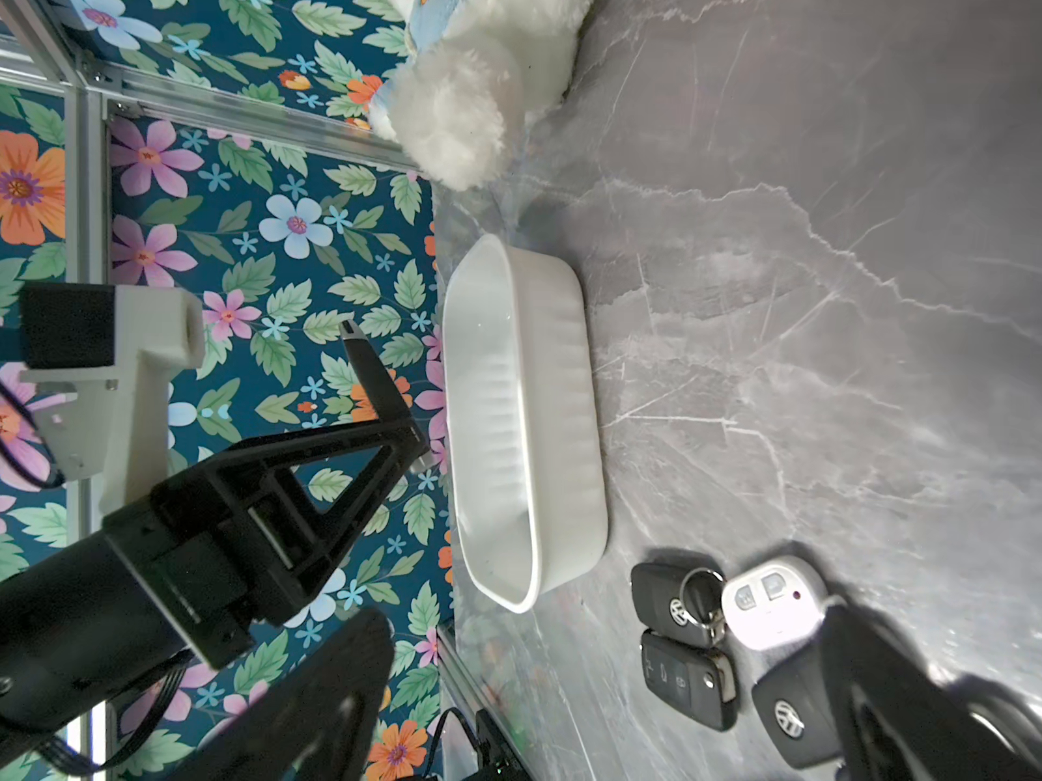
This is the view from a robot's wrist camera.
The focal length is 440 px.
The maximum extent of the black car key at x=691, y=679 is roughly 54 mm.
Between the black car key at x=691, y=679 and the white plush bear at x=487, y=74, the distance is 312 mm.
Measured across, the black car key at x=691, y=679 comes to 35 mm.
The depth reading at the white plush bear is 229 mm.
